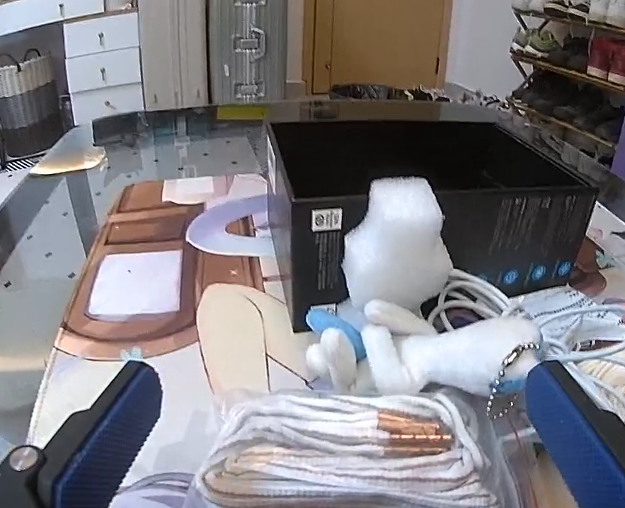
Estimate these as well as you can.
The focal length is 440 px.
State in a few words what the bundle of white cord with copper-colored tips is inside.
A clear plastic bag
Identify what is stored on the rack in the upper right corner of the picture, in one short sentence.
The rack holds several pairs of shoes.
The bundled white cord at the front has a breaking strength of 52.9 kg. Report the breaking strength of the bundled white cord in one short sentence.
The bundled white cord has a breaking strength of 52.9 kg.
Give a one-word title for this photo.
Clutter
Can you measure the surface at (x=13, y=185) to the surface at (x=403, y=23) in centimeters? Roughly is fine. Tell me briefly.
~225 centimetres
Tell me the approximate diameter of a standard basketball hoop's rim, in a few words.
About 46 cm (18 inches)
